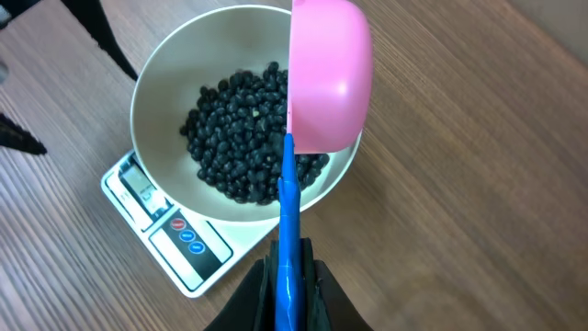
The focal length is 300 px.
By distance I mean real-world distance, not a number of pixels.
- point-to-point distance point (152, 82)–point (322, 317): 220 millimeters
- farther item, point (152, 82) vs point (108, 95): point (108, 95)
- Euclidean point (489, 273)–point (556, 71): 233 millimeters
- Euclidean distance point (489, 239) to point (367, 210): 122 millimeters
- point (322, 317) camera depth: 63 millimeters
- viewer distance to point (556, 71): 323 millimeters
- point (489, 239) camera depth: 291 millimeters
- point (367, 210) depth estimate: 298 millimeters
